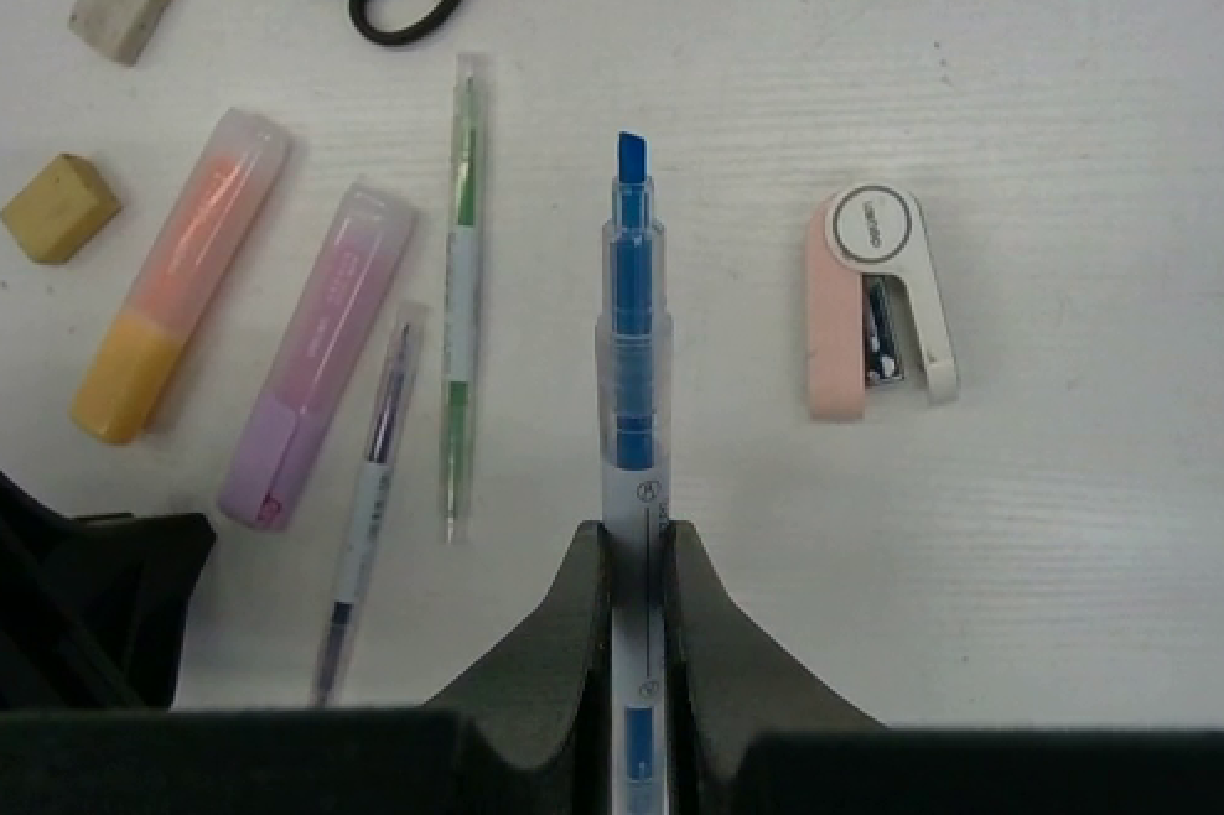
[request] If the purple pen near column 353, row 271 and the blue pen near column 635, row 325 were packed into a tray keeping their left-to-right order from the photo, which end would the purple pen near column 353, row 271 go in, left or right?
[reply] Left.
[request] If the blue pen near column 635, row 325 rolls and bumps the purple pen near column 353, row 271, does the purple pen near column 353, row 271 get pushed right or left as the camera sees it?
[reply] Left.
